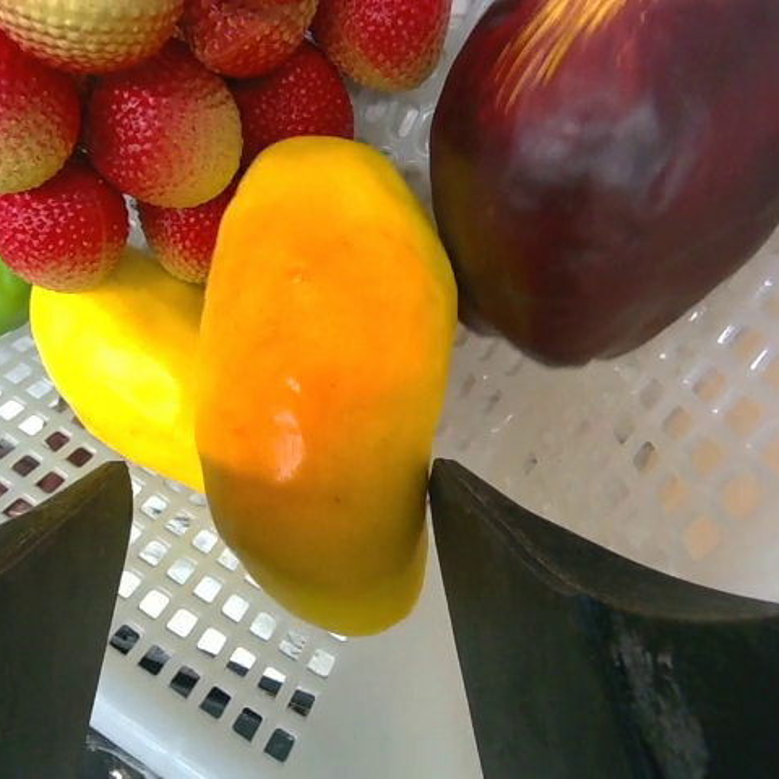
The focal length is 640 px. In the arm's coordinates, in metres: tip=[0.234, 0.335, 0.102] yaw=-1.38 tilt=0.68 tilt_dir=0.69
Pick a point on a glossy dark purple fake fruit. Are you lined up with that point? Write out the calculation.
Glossy dark purple fake fruit: at (624, 145)
Spot straight below the gripper: (280, 477)
Offset right in the picture ≈ 0.066 m
Offset up in the picture ≈ 0.071 m
Picture right, in the arm's axes = (cos(yaw), sin(yaw)) = (cos(-1.38), sin(-1.38)) = (0.190, -0.982)
Picture up, in the arm's axes = (-sin(yaw), cos(yaw)) = (0.982, 0.190)
Move = offset right × picture right + offset up × picture up = 0.066 × (0.190, -0.982) + 0.071 × (0.982, 0.190) = (0.082, -0.051) m
New position = tip + move = (0.234, 0.335) + (0.082, -0.051) = (0.316, 0.284) m
Distance to move = √(0.082² + (-0.051)²) = 0.097 m
Lined up (within 0.02 m)? 0.097 ≥ 0.02, so no
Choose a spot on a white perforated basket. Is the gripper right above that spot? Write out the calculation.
White perforated basket: at (675, 453)
Spot straight below the gripper: (280, 477)
Offset right in the picture ≈ 0.083 m
Offset up in the picture ≈ 0.010 m
Picture right, in the arm's axes = (cos(yaw), sin(yaw)) = (cos(-1.38), sin(-1.38)) = (0.190, -0.982)
Picture up, in the arm's axes = (-sin(yaw), cos(yaw)) = (0.982, 0.190)
Move = offset right × picture right + offset up × picture up = 0.083 × (0.190, -0.982) + 0.010 × (0.982, 0.190) = (0.026, -0.080) m
New position = tip + move = (0.234, 0.335) + (0.026, -0.080) = (0.260, 0.255) m
Distance to move = √(0.026² + (-0.080)²) = 0.084 m
Lined up (within 0.02 m)? 0.084 ≥ 0.02, so no
